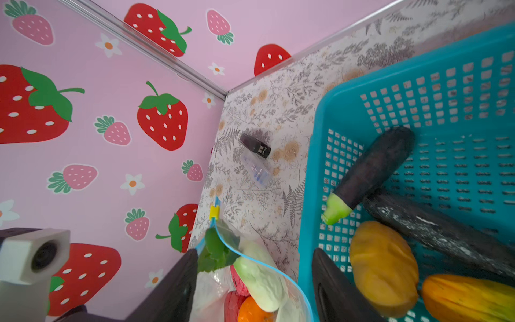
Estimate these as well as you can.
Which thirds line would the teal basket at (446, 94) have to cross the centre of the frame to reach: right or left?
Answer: left
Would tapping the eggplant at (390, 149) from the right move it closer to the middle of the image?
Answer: yes
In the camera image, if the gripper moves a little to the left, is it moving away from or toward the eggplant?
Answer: away from
